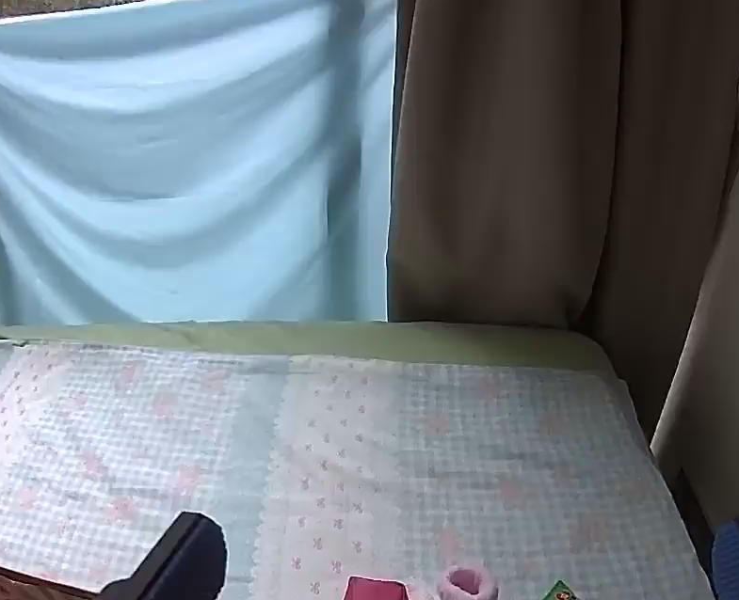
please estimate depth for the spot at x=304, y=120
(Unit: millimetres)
1101 millimetres.
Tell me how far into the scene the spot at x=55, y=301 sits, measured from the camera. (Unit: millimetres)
1329 millimetres.
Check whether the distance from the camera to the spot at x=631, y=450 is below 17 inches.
No.
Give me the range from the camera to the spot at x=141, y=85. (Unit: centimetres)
106.8 centimetres.
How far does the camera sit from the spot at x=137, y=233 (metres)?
1.226 metres.
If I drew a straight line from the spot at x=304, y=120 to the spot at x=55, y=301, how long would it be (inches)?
31.1 inches.
